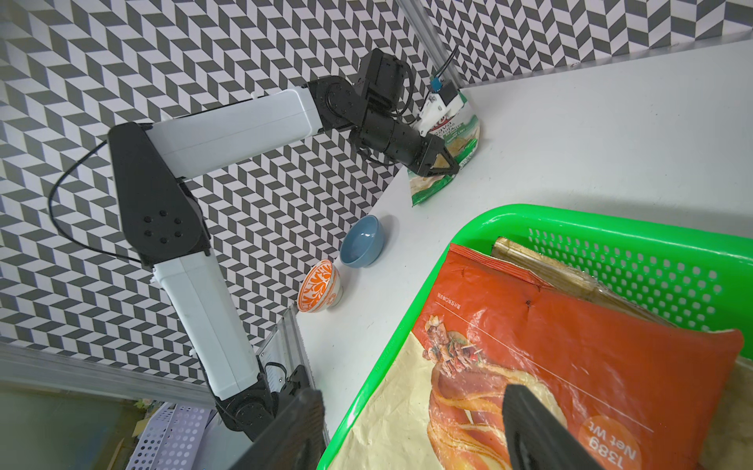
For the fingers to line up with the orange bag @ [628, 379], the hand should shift 12.3 centimetres to the right.
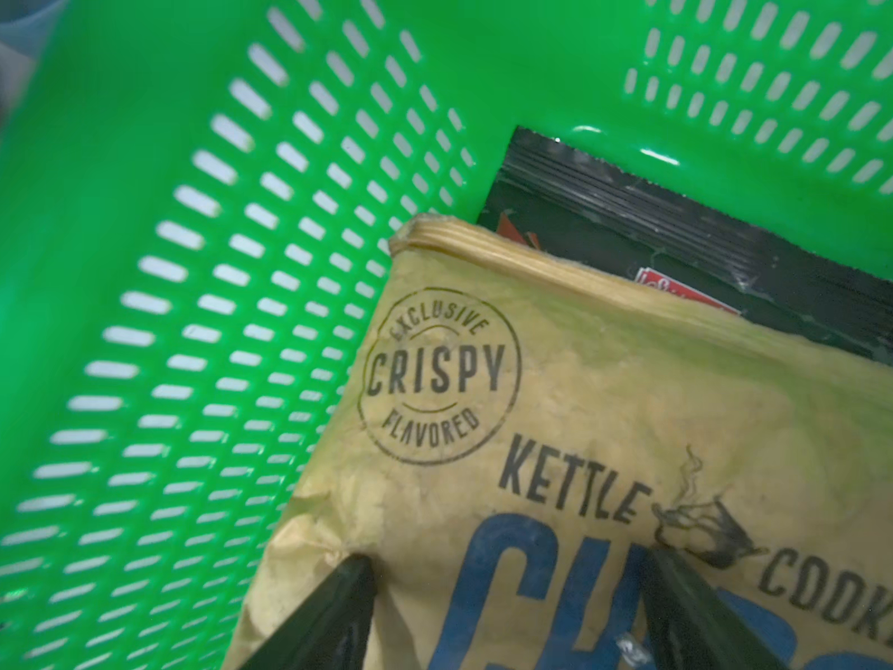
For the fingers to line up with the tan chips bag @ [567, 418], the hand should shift 1.7 centimetres to the right.
